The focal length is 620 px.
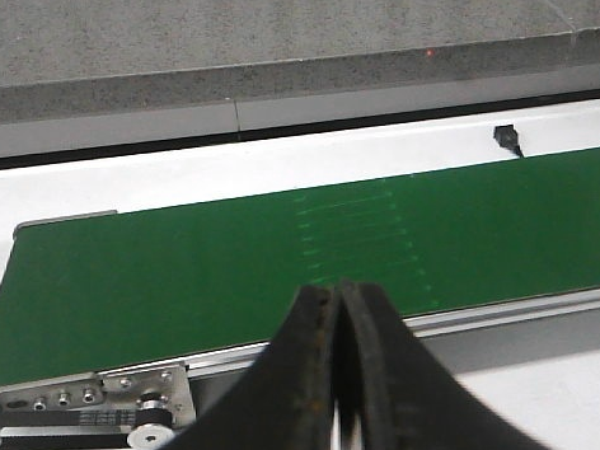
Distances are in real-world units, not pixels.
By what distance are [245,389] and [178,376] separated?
0.341 metres

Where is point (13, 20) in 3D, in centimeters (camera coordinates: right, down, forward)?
(-33.3, -23.9, 73.8)

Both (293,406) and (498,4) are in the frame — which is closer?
(293,406)

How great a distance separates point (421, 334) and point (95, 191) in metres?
0.376

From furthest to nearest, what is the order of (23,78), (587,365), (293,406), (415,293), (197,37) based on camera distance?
(197,37), (23,78), (587,365), (415,293), (293,406)

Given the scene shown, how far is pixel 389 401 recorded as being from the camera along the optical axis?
0.078 metres

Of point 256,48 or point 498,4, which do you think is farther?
point 498,4

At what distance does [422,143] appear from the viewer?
0.670m

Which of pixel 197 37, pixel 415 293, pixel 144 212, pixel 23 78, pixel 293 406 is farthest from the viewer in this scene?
pixel 197 37

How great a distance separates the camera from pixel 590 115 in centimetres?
69.2

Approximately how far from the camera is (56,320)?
43.1cm

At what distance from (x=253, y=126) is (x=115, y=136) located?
0.148m

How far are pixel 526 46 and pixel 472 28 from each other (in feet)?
0.200

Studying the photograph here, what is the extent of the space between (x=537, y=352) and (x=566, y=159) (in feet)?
0.552

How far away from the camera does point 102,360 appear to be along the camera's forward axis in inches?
15.93

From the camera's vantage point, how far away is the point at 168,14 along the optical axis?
0.730 metres

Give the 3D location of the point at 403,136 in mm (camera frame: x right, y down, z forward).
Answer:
(115, -98, 682)

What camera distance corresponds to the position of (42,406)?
397 mm

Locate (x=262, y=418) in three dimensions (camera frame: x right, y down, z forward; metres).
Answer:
(-0.004, 0.022, 0.074)

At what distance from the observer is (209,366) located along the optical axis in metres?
0.409

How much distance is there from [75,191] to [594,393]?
1.650ft

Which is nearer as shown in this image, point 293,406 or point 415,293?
point 293,406

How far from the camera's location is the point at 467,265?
1.447ft
